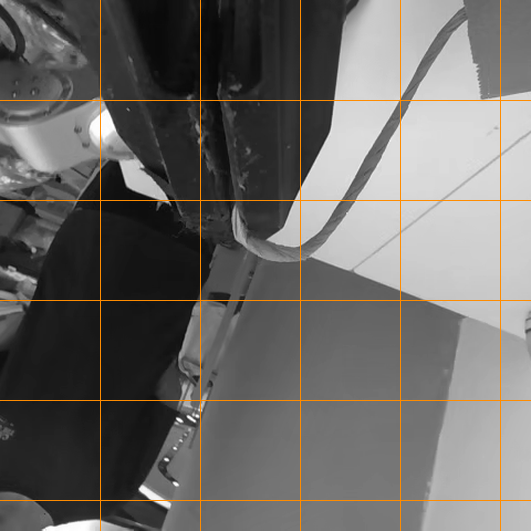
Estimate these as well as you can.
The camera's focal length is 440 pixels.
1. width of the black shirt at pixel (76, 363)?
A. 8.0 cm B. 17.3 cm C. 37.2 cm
C.
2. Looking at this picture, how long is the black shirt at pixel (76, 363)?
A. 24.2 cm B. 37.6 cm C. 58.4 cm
C.
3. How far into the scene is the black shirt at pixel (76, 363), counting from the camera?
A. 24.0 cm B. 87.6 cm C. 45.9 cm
B.
